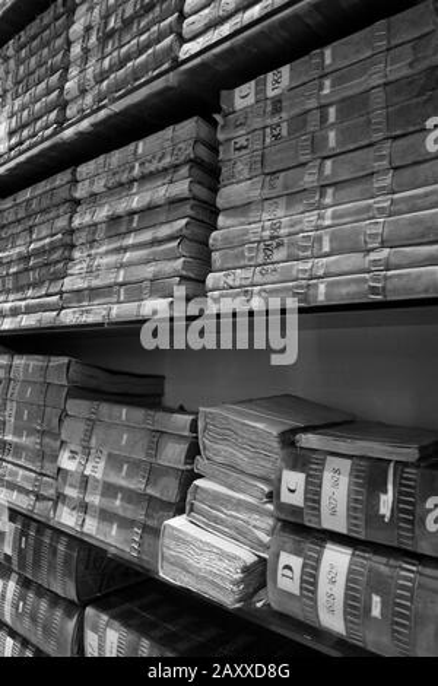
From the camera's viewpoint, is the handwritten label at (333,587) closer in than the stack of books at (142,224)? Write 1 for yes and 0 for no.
1
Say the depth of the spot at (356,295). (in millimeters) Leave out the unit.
1002
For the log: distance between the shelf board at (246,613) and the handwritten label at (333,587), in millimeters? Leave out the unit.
196
